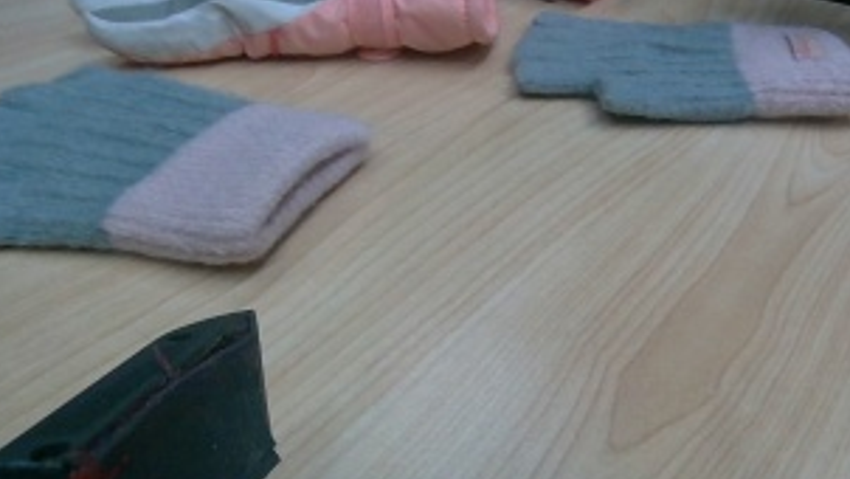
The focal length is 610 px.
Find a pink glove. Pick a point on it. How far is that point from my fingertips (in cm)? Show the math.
Where the fingertips would meet: at (562, 351), depth ≈ 11.2 cm
Pink glove: at (206, 18), depth ≈ 27.1 cm
Forward = object depth − fingertip depth = 27.1 − 11.2 = 15.9 cm
Right of the fingertips ≈ -14.4 cm
Down from the fingertips ≈ -14.0 cm
Straight-line distance = √(forward² + right² + down²) = √(15.9² + (-14.4)² + (-14.0)²) = 25.6 cm
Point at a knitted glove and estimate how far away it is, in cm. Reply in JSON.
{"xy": [674, 71], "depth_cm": 26.5}
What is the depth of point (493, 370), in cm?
15.9
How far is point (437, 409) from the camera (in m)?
0.149
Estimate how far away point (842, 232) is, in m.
0.206
